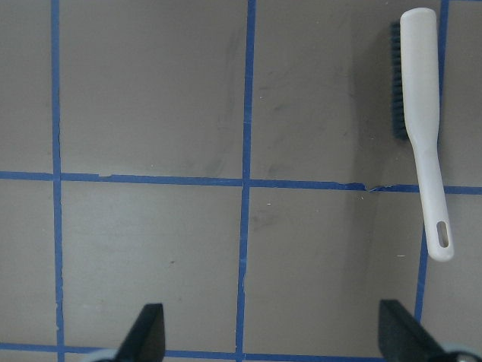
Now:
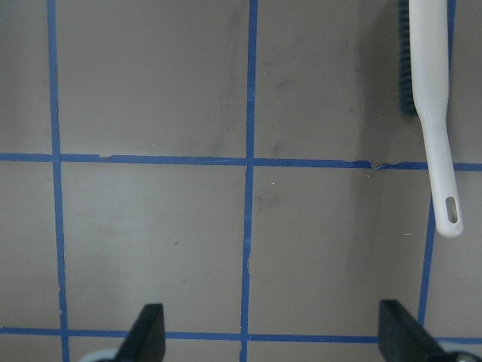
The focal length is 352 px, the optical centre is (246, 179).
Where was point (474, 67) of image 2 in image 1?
[464, 93]
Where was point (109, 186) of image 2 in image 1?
[107, 205]
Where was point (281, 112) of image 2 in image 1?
[277, 135]
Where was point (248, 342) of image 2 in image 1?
[243, 361]
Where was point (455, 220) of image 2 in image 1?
[445, 245]
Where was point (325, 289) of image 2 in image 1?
[319, 309]
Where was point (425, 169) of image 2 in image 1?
[417, 192]
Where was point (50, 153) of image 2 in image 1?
[51, 172]
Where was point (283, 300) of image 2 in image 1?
[278, 319]
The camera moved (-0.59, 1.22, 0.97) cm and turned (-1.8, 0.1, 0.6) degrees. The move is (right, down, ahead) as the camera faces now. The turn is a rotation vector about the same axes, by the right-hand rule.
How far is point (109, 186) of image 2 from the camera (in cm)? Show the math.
Match in image 1: (107, 205)
Lens distortion: small
With the camera's turn undone = (107, 205) rotated by (1.8, -0.1, -0.6) degrees = (107, 195)
Disparity in y = 195 - 186 = 9 px, too small to triangulate
Depth ≈ 45.2 cm
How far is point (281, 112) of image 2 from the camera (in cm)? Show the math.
Match in image 1: (277, 135)
Lens distortion: small
With the camera's turn undone = (277, 135) rotated by (1.8, -0.1, -0.6) degrees = (276, 123)
Disparity in y = 123 - 112 = 11 px
Pixels from centre = 123 - 179 = -56 px
Depth = (focal length * move down - pixels from centre * move ahead) / disparity = (352 * 1.22 - (-56) * 0.97) / 11 = (429.44 - (-54.32)) / 11 = 483.76 / 11 = 44.0 cm
